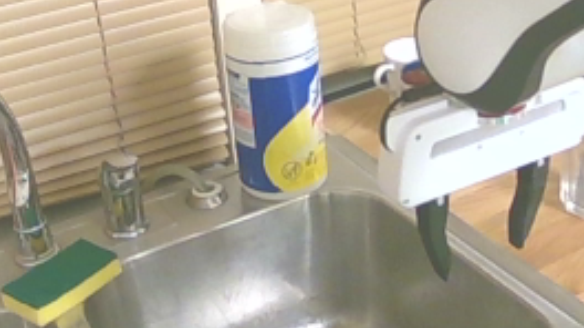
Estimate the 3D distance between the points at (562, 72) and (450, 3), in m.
0.085
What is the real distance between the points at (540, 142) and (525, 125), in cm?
2.7
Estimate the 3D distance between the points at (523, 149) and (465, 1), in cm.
24.8
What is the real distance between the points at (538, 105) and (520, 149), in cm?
4.1
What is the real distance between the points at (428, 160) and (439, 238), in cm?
8.6
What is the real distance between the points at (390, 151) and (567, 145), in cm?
17.6
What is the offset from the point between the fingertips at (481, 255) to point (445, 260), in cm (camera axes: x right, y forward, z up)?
-3.8, -3.6, 0.4
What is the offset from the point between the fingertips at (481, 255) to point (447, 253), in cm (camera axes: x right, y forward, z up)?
-3.7, -3.8, 1.0
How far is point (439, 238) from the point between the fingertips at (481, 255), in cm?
7.2
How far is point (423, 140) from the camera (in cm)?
68.9
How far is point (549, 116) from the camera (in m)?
0.749
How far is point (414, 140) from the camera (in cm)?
68.5
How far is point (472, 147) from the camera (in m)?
0.717
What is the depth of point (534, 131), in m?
0.743
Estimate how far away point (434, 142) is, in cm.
69.9
